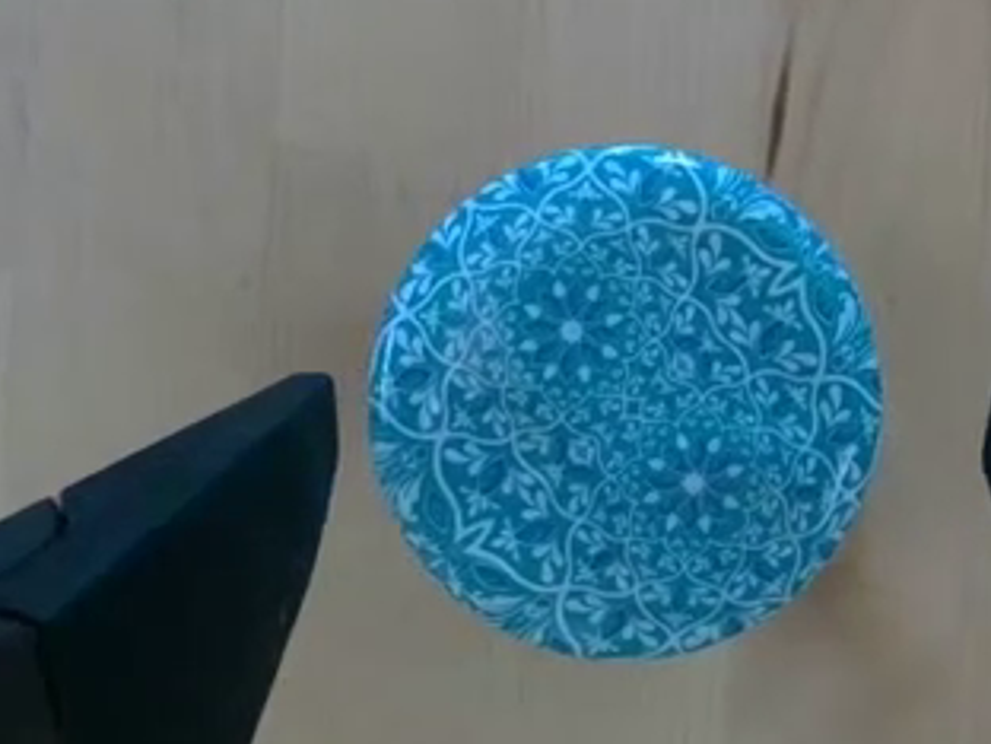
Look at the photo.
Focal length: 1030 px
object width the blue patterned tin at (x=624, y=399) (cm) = 6.0
